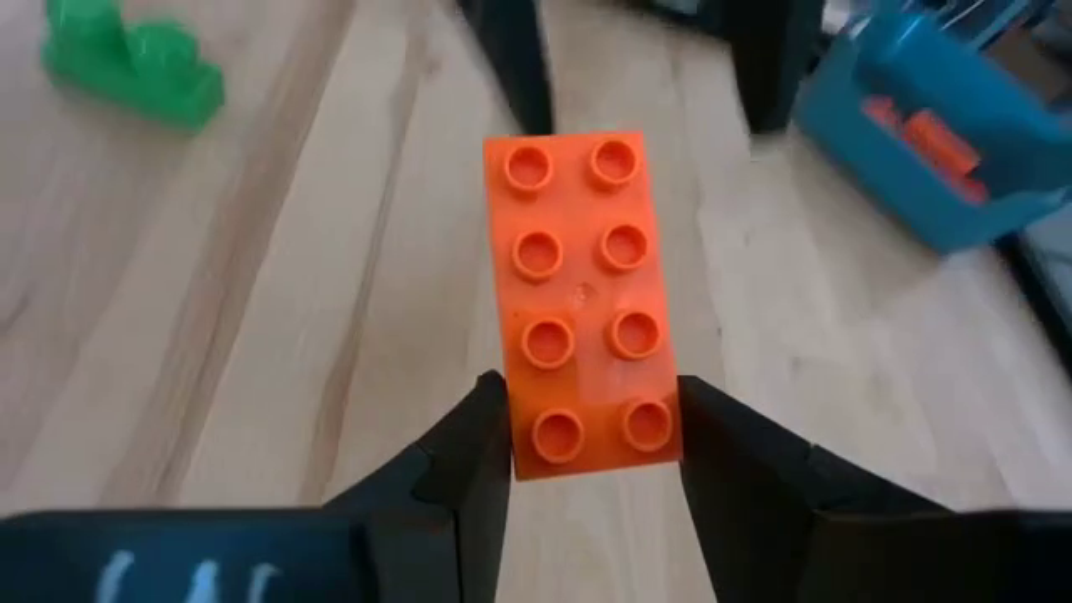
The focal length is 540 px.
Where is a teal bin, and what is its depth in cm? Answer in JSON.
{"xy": [895, 59], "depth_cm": 46.9}
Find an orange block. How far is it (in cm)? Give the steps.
Position in the image: (575, 231)
Opposite edges: (564, 136), (601, 469)
Size in the image = sqrt((601 - 564)^2 + (469 - 136)^2) = 335 px
True size ≈ 6.2 cm
Depth = focal length * true size / size in the image = 540 * 6.2 / 335 = 10.0 cm
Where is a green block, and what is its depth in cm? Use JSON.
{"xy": [136, 66], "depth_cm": 22.8}
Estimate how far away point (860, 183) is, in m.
0.43
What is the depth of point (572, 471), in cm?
9.5
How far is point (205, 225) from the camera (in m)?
0.23
